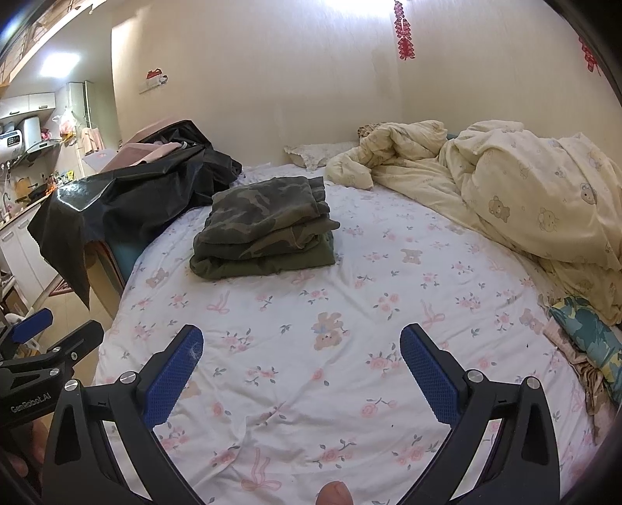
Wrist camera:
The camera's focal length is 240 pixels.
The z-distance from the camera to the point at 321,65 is 1203 millimeters.
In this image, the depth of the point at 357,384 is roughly 268 millimeters.
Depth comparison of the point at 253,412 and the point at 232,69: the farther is the point at 232,69.
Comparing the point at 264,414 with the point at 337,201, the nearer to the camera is the point at 264,414.
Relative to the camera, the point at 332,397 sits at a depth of 257 millimeters.
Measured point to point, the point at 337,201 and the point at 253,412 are 692 millimeters apart.
